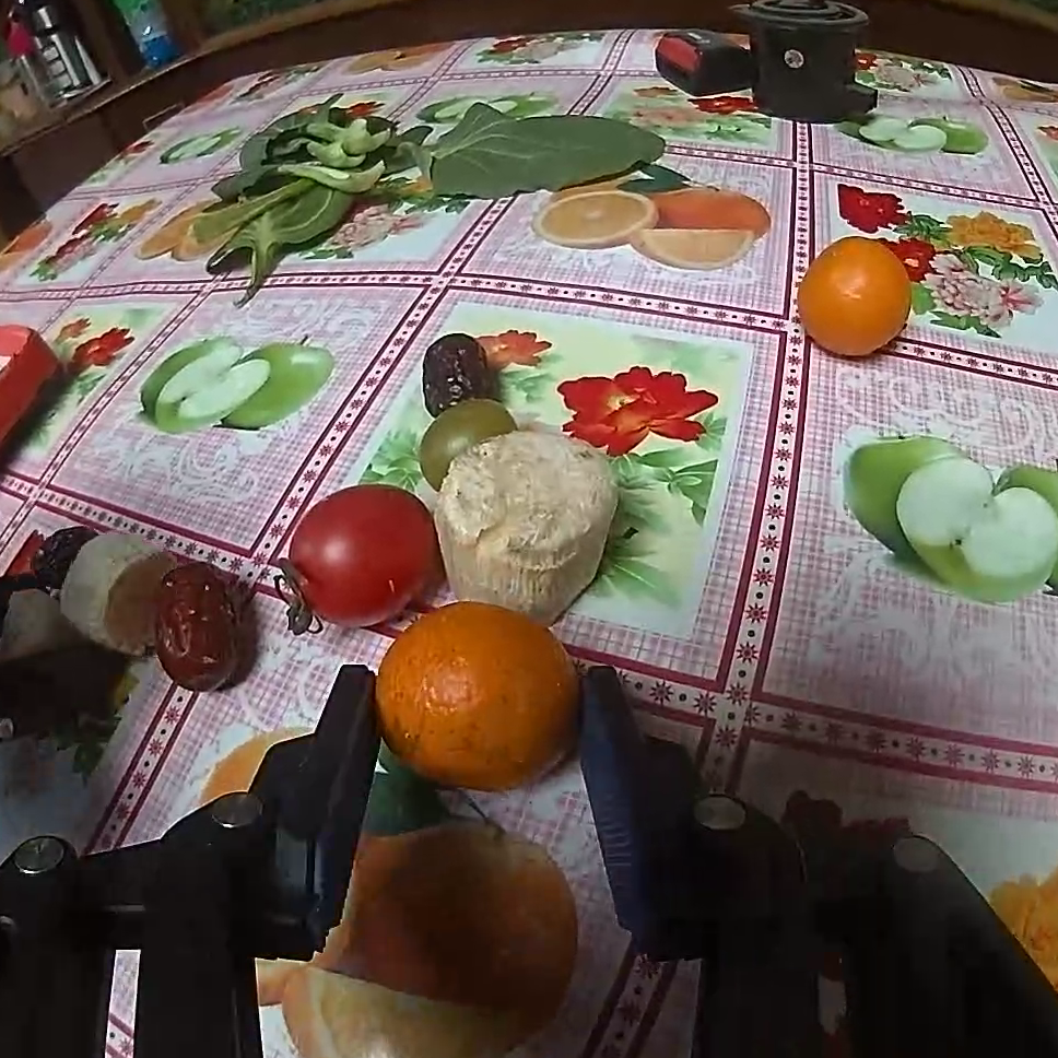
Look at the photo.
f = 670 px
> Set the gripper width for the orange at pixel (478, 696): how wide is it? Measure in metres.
Approximately 0.033 m
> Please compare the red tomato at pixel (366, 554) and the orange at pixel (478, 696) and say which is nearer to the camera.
The orange
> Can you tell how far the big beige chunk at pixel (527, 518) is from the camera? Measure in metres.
Approximately 0.128 m
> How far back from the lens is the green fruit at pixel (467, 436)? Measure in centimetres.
Approximately 15.4 cm
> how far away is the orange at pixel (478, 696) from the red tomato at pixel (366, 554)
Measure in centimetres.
Approximately 4.6 cm
